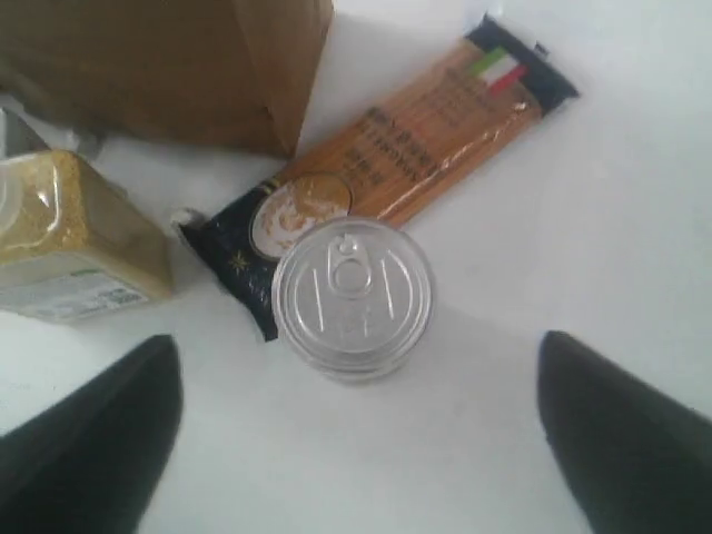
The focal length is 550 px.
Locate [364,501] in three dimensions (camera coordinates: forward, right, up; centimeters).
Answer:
(33.2, 0.6, -15.5)

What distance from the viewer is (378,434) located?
1.131ft

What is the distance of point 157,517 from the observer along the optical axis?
1.081 feet

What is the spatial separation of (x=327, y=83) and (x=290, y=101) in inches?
2.51

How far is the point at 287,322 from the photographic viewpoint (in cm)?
25.1

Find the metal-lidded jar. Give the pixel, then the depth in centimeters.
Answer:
(352, 292), 25.5 centimeters

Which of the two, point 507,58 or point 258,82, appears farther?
point 507,58

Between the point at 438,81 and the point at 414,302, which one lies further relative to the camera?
the point at 438,81

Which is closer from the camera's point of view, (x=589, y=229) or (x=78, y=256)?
(x=78, y=256)

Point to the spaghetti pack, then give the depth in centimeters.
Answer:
(411,145), 39.6 centimeters

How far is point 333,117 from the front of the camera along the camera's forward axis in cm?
42.5

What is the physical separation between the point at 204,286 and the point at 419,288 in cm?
18.1

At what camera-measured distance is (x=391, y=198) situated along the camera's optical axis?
381 millimetres

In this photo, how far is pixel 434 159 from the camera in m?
0.39

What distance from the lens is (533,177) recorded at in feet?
1.32

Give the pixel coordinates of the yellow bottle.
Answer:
[66, 239]

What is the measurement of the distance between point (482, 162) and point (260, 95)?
0.552 ft

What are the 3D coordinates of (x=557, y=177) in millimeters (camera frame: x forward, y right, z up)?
(402, 149, 48)

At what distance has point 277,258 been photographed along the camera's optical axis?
36.6cm

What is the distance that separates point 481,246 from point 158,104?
22.9 centimetres
